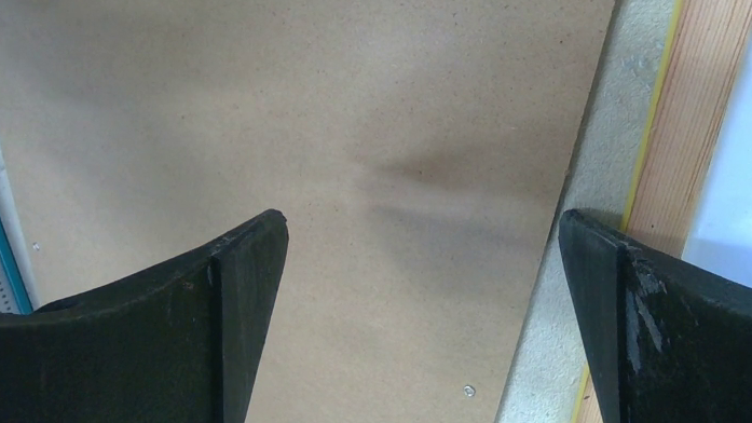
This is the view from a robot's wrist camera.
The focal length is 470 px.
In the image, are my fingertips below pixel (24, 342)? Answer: No.
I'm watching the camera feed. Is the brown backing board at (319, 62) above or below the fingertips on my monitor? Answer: Above.
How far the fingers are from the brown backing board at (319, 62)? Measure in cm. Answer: 6.8 centimeters.
